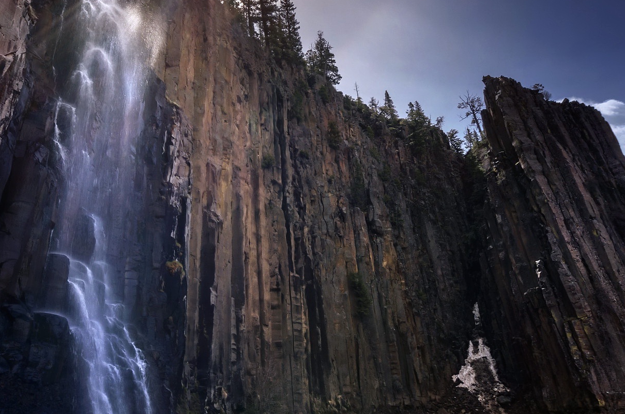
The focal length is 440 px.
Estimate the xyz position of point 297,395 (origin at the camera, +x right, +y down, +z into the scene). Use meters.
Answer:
(-0.95, 9.54, 23.57)

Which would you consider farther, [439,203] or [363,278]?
[439,203]

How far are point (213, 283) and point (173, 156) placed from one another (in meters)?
6.34

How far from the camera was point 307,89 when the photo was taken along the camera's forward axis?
34.7 m

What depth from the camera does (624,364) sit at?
28.6 meters

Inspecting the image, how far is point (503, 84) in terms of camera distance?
37804 mm

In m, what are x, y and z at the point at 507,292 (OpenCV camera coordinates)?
(13.29, 5.79, 33.57)

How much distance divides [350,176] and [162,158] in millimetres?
18318

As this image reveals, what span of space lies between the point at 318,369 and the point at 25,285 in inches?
665

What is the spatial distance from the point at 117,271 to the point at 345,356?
1578cm

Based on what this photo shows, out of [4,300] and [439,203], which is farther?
[439,203]

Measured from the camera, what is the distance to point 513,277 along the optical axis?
33406mm

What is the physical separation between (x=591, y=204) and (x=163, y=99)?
30.1 meters

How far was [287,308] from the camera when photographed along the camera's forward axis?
25.2 metres

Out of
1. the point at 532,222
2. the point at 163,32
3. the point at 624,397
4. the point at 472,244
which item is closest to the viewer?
the point at 163,32

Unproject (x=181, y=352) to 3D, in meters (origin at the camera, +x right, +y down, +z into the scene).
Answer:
(-5.57, 6.03, 18.43)

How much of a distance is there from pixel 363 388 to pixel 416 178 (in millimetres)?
19908

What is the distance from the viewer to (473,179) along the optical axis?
41.9 meters

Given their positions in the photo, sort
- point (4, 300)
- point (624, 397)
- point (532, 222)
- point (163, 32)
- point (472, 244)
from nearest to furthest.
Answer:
point (4, 300), point (163, 32), point (624, 397), point (532, 222), point (472, 244)

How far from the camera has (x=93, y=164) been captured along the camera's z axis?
16.9 m

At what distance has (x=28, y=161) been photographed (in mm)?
13870

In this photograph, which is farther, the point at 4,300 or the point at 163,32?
the point at 163,32

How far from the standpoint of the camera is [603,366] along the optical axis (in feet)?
92.8
